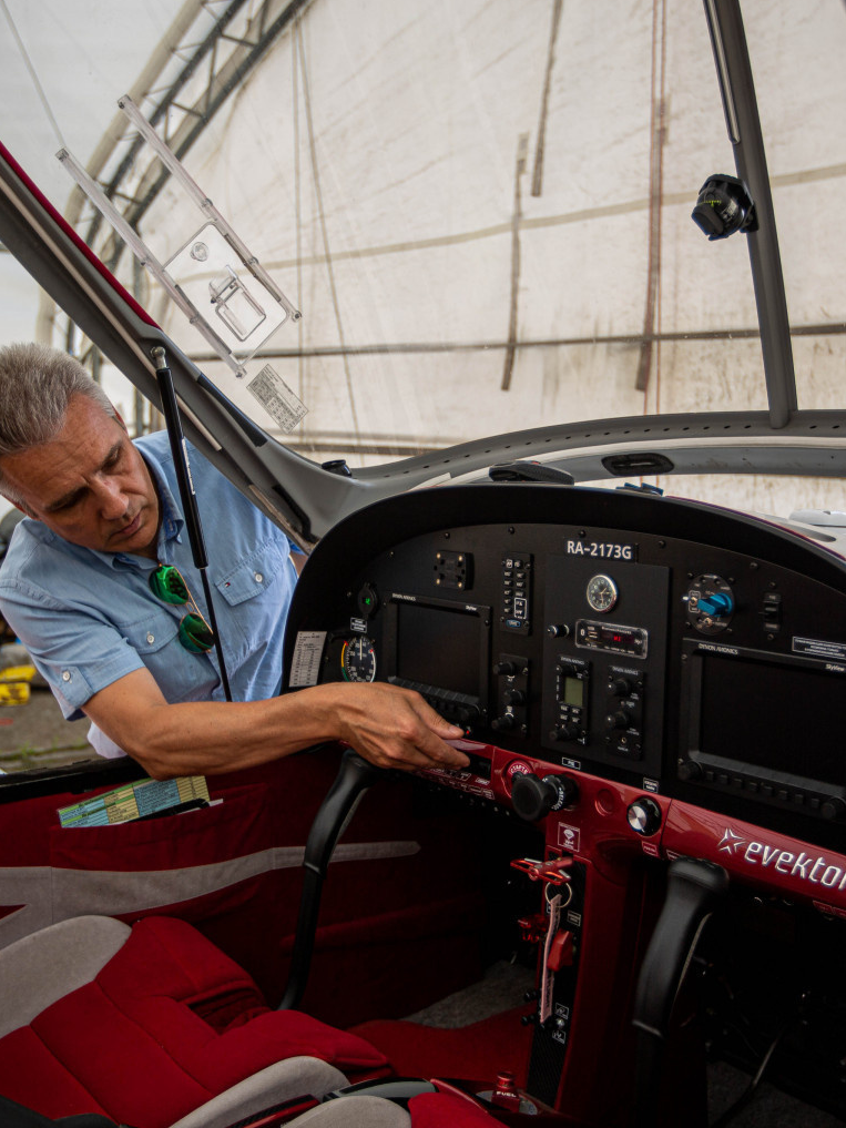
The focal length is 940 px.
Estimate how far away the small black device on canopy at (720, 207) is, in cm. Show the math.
Edge pixels: (717, 173), (717, 240)
Actual size ≈ 9.7 cm
Size in pixels = 240 - 173 = 67 px
Distance = focal length · actual size / size in pixels = 940 · 9.7 / 67 = 136.1 cm
